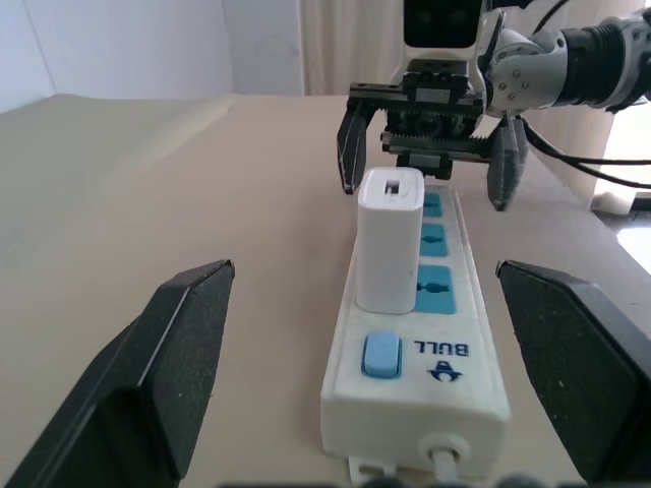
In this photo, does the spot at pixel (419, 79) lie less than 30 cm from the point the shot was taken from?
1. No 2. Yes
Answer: 2
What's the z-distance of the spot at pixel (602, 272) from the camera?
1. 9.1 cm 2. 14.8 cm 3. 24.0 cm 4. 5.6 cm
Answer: 3
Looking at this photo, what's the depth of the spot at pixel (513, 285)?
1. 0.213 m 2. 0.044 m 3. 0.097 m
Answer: 3
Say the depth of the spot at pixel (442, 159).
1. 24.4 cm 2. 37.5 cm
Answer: 1
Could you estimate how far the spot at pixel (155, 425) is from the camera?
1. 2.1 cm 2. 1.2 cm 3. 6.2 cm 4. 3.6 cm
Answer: 3
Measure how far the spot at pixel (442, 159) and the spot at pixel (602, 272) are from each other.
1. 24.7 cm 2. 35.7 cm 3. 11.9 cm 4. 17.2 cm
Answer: 3
